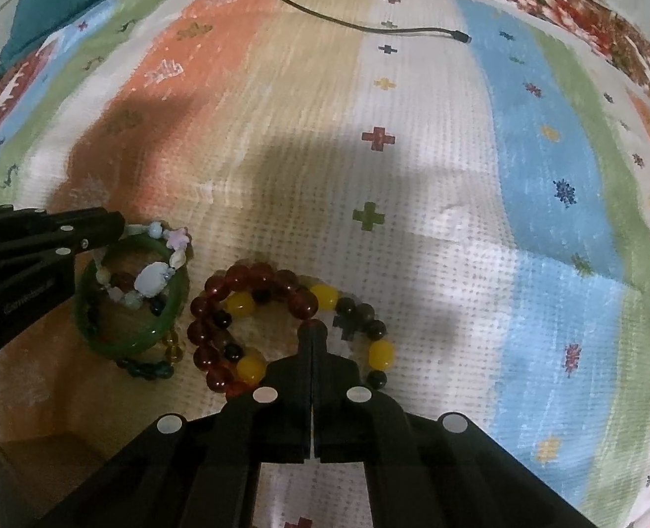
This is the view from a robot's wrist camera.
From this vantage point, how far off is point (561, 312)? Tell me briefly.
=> Around 14.0 cm.
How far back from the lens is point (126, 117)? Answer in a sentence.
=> I'd say 18.3 cm.
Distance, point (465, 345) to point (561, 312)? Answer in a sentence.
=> I get 7.2 cm.
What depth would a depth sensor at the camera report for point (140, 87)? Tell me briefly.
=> Roughly 19.5 cm from the viewpoint.
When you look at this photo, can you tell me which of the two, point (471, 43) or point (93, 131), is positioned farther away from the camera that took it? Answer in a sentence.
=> Point (471, 43), it's more distant.
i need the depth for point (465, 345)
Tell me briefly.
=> Roughly 13.8 cm.
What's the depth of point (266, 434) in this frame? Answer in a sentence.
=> It's 6.8 cm away.
